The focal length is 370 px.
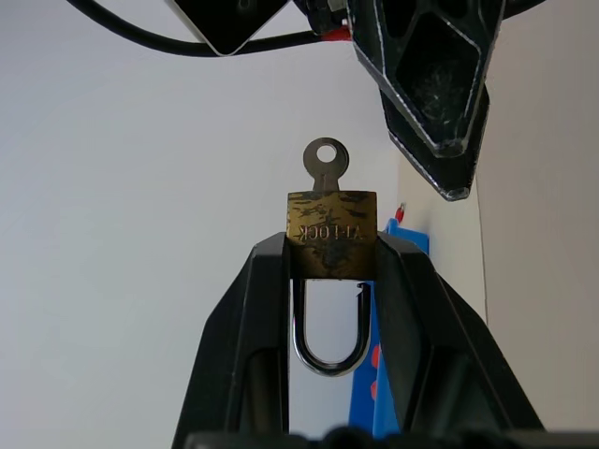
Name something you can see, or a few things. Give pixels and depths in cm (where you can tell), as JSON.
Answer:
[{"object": "silvery shackle", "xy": [328, 354]}, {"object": "brass padlock", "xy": [332, 235], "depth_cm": 9.4}, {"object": "small key", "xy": [327, 164], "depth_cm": 10.9}]

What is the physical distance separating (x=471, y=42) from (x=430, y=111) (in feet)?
0.047

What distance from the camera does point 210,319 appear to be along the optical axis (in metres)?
0.068

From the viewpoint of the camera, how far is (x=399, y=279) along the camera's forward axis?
0.075m

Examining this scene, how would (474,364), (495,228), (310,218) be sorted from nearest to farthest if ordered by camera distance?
1. (474,364)
2. (310,218)
3. (495,228)

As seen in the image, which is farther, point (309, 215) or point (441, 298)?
point (309, 215)

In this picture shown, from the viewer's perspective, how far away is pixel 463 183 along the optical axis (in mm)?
98

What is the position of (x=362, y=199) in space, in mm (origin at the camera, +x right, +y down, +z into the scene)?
(17, -7, 97)

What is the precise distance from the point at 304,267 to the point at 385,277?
0.020 m

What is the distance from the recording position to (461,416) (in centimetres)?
6.1

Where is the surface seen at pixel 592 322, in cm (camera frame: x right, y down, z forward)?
(17.2, 5.7, 21.3)

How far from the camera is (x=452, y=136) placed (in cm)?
7.6

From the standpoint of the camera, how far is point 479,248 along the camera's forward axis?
1.245 ft

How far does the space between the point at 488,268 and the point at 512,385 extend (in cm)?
33.4

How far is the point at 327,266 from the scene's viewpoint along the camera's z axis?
8.9 cm

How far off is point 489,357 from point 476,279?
13.85 inches

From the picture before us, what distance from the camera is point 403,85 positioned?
7.6 cm

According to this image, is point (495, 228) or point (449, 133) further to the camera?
point (495, 228)
